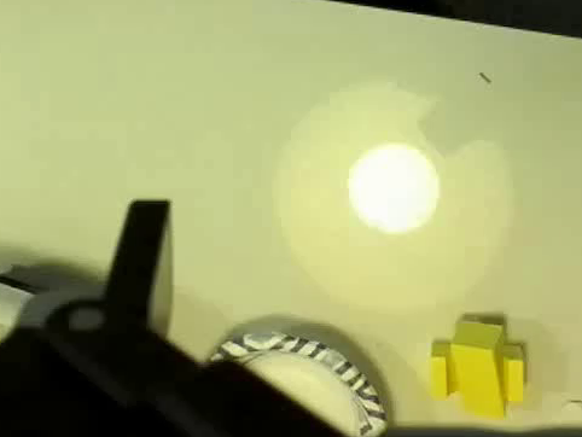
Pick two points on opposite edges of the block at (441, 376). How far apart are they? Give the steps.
Real size ≈ 3.9 cm
Edge pixels: (437, 340), (444, 399)
Apparent size = √((444 - 437)² + (399 - 340)²) = 59 px
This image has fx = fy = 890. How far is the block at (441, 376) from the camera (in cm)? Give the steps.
Depth = focal length · real size / apparent size = 890 · 3.9 / 59 = 58.8 cm
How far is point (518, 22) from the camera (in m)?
1.330
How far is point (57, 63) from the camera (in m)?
0.671
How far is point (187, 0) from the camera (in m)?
0.640
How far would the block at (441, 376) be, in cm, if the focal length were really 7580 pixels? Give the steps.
Depth = focal length · real size / apparent size = 7580 · 3.9 / 59 = 501.1 cm
